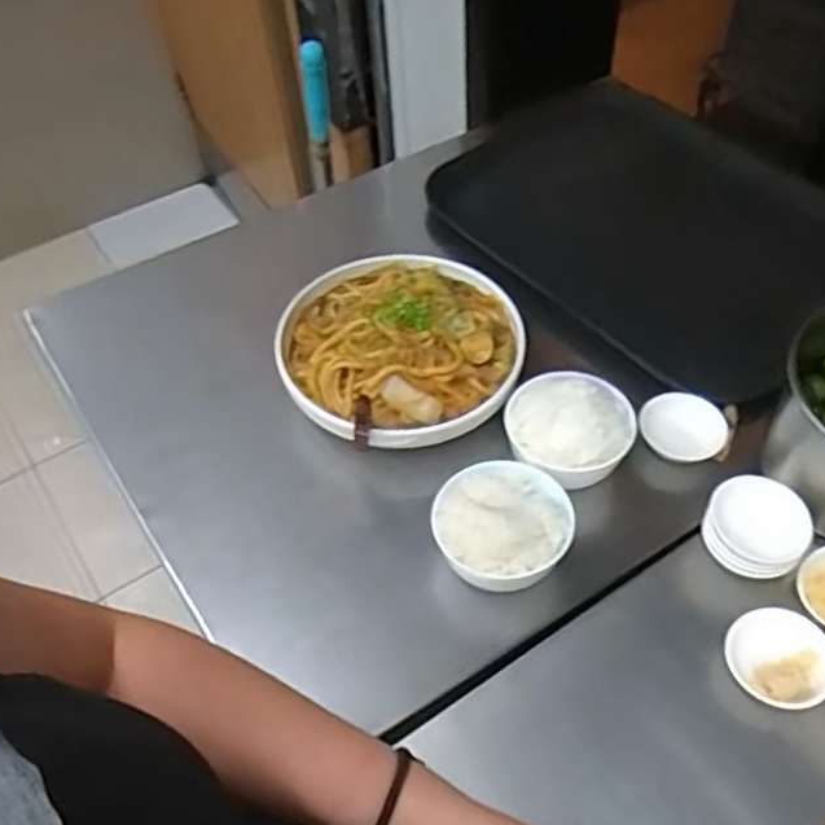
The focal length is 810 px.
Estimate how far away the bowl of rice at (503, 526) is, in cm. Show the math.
Edge pixels: (430, 524), (576, 524)
True size ≈ 11.4 cm
Size in pixels = 576 - 430 = 146 px
Depth = focal length · true size / size in pixels = 810 · 11.4 / 146 = 63.2 cm
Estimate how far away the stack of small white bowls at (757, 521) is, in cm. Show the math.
Edge pixels: (699, 528), (814, 527)
True size ≈ 8.7 cm
Size in pixels = √((814 - 699)² + (528 - 527)²) = 115 px
Depth = focal length · true size / size in pixels = 810 · 8.7 / 115 = 61.3 cm
